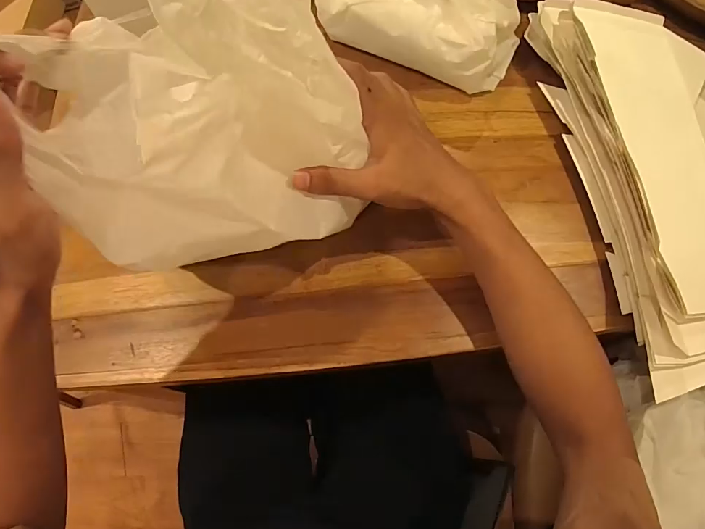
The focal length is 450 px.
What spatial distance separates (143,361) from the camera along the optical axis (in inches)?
14.33

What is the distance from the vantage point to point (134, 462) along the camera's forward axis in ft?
3.269

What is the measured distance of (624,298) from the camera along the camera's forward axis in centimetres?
36.7

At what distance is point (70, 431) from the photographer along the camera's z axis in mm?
1021

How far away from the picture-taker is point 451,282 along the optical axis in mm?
387

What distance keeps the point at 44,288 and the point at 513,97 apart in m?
0.480

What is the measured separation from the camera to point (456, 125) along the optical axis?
446mm

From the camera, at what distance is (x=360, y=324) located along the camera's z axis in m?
0.377

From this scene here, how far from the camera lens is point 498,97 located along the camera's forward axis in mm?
457

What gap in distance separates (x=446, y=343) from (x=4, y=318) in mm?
325

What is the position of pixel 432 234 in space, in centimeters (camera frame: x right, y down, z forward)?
(7.3, -2.8, 40.3)

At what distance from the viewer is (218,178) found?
237 millimetres

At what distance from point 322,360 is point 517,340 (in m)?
0.161

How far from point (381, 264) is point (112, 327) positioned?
258 millimetres

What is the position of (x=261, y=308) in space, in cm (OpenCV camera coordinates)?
(-7.8, 3.8, 38.1)

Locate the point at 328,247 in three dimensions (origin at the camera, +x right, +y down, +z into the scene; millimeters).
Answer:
(-22, -15, 399)
